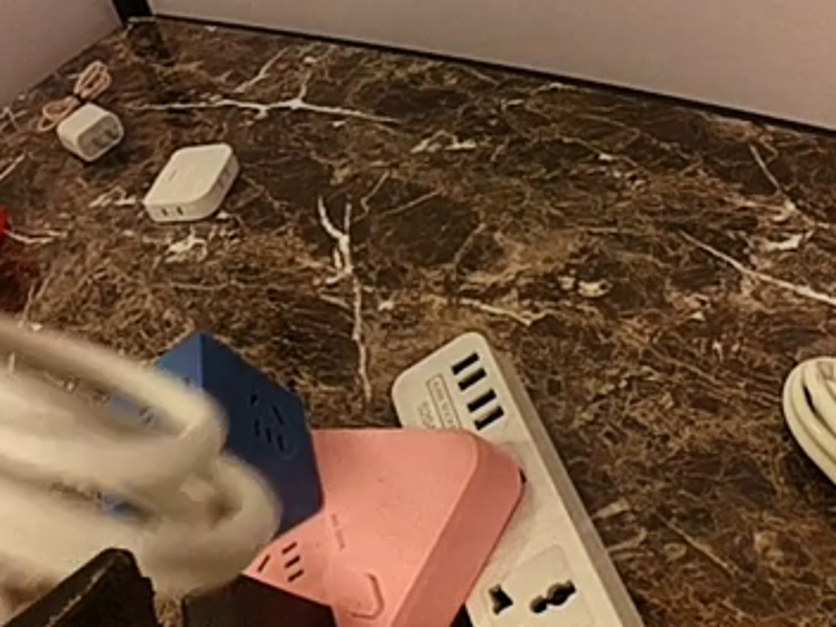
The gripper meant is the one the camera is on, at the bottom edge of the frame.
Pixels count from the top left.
Operator: How much approach distance remains between the fingertips and the blue cube socket at (267, 416)? (in mm) Roughly is fine.
Robot: 166
Operator: Please report the left/right offset of the blue cube socket at (267, 416) from the gripper. (in mm) Roughly is fine.
Robot: left: 87
Operator: how much further does the gripper need to advance to be level with the white power strip at (552, 611)
(in mm) Roughly is fine.
Robot: 103
